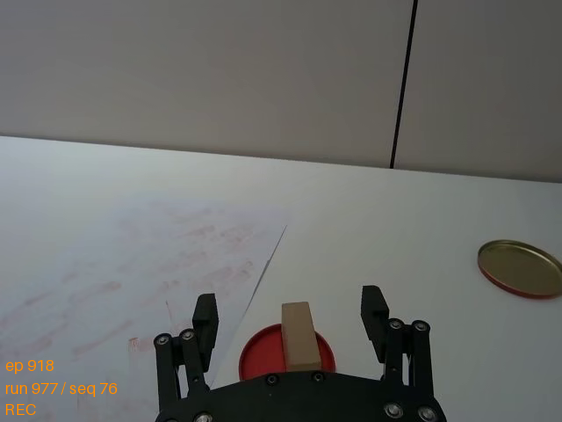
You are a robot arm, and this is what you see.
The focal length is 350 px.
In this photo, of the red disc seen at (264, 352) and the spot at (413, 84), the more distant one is the spot at (413, 84).
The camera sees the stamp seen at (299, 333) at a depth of 211 millimeters.
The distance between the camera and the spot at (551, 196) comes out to 373 millimeters.
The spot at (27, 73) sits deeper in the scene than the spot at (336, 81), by 108 millimeters.
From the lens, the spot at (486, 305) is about 271 millimeters away.
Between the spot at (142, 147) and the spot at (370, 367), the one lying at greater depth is the spot at (142, 147).
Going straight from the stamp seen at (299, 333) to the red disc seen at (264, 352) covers 45 millimeters.
